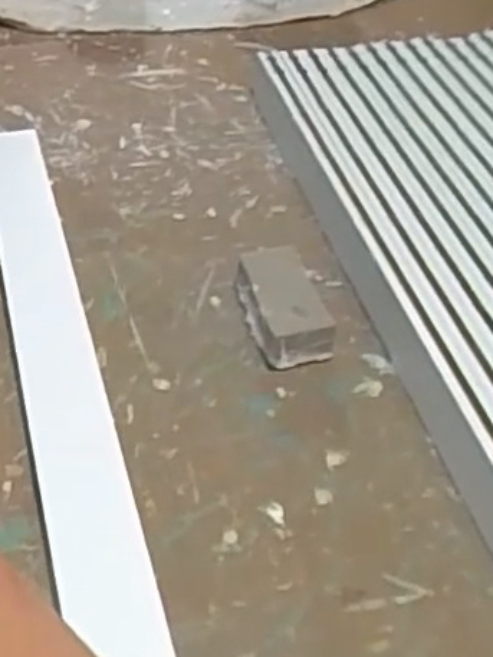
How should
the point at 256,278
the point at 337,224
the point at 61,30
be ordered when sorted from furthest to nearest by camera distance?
the point at 61,30 → the point at 337,224 → the point at 256,278

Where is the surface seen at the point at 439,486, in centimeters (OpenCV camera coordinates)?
(8.9, 7.2, 46.0)

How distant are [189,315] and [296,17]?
38.2 cm

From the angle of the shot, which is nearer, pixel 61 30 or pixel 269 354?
pixel 269 354

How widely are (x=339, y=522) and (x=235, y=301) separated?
15.0 centimetres

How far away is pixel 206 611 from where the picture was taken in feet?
1.327

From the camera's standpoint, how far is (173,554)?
42.3 cm

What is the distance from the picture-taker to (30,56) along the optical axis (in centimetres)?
74.3

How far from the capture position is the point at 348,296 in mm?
546

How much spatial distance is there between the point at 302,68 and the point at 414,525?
1.154 ft

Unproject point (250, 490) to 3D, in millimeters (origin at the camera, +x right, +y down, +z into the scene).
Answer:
(1, 74, 448)

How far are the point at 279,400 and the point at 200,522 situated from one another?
0.084 metres

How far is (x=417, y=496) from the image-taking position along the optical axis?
45.3 centimetres

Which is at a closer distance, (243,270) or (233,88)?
(243,270)

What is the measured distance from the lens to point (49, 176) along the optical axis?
62.1 centimetres

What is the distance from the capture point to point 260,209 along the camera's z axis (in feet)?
1.973

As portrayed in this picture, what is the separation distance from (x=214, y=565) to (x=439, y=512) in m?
0.108

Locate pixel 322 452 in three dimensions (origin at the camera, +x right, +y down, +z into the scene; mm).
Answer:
(36, 59, 467)

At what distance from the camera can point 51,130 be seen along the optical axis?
658 mm

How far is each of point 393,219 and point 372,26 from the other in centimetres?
31.8

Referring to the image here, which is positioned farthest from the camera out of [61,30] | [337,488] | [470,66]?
[61,30]

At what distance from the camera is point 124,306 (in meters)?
0.529

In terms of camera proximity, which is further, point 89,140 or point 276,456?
point 89,140
